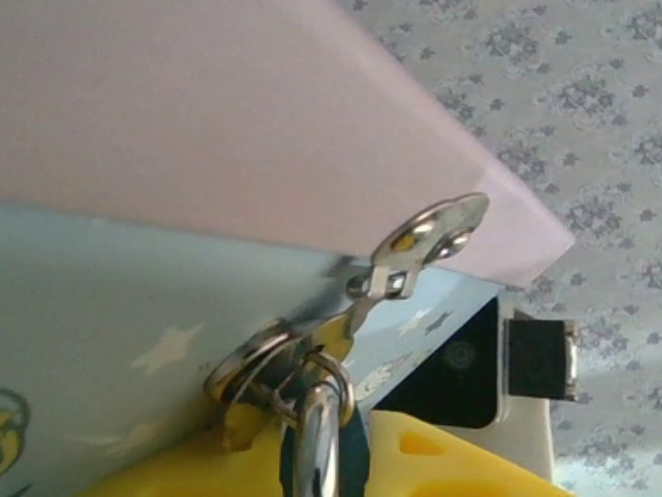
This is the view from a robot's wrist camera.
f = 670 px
How far into the scene is the spot at (424, 428), counting from the camera? (in millimeters) Return JSON.

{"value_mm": 87}

How do the spot at (416, 411) and the spot at (220, 184) compare, which is closer to the camera? Return JSON.

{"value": "spot at (220, 184)"}

Which of the spot at (271, 91) or the spot at (154, 424) is the shorter distance from the camera? Return JSON.

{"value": "spot at (271, 91)"}

From the camera, how far is the spot at (460, 402)? (in millimeters) Return JSON.

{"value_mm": 200}

the depth at the spot at (65, 189)? (in millimeters) Return JSON.

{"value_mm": 48}

How far would I have to move to get from the spot at (271, 91) to the spot at (460, 402) in a straight line? (in millimeters) Return JSON.

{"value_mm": 163}

